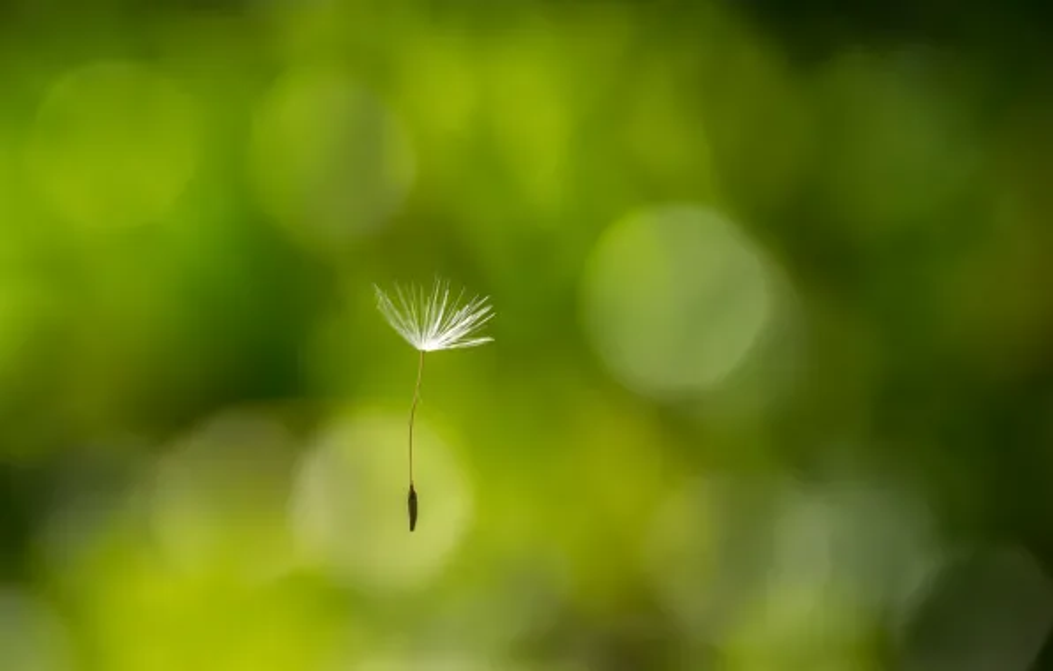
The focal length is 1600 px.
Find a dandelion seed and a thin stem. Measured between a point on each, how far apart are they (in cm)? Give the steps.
Dandelion seed: pixel (431, 334), depth: about 10.4 cm
Thin stem: pixel (416, 412), depth: about 11.1 cm
Offset in the image plane: about 0.6 cm
Depth offset = 11.1 - 10.4 = 0.7 cm
Straight-line distance = sqrt(offset in the image plane^2 + depth offset^2) = sqrt(0.6^2 + 0.7^2) = 0.9 cm
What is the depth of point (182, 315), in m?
0.110
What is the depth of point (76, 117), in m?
0.110
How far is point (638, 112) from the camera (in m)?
0.112
